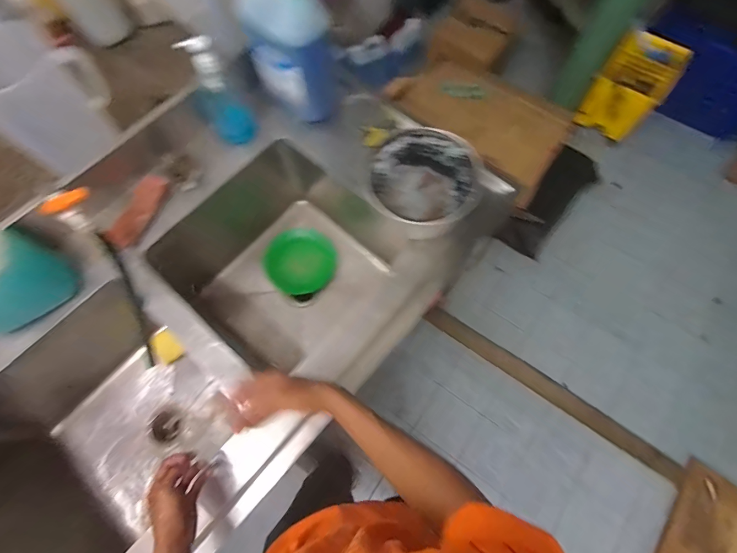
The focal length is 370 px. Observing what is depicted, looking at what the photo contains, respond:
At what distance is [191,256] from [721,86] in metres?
2.378

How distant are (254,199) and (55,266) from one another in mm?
468

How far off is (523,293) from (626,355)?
18.92 inches

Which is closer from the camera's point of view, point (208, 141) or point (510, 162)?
point (208, 141)

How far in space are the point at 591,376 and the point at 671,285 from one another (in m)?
0.563

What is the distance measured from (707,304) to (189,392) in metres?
2.064

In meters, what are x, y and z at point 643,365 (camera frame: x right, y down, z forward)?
(1.162, 0.375, 1.568)

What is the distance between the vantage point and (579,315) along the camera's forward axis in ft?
5.350

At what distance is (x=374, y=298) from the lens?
797 millimetres

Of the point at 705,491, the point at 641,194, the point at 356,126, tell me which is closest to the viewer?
the point at 356,126

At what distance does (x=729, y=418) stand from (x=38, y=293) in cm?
227.6

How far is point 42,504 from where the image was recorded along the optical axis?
87.4 cm

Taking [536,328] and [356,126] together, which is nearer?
[356,126]

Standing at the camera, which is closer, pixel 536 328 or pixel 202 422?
pixel 202 422

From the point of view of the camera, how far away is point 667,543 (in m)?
1.285

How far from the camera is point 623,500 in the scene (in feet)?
4.323

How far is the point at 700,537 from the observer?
1.239m

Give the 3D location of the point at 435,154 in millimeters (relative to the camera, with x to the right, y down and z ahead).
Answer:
(153, -277, 841)

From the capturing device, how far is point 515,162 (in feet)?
4.706

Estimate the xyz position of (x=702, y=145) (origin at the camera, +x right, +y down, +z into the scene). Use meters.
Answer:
(1.601, -0.627, 1.771)

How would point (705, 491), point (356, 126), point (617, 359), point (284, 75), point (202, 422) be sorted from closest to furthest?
point (284, 75) < point (202, 422) < point (356, 126) < point (705, 491) < point (617, 359)

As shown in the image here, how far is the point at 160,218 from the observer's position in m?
0.865

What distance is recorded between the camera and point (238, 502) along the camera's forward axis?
65.9 centimetres
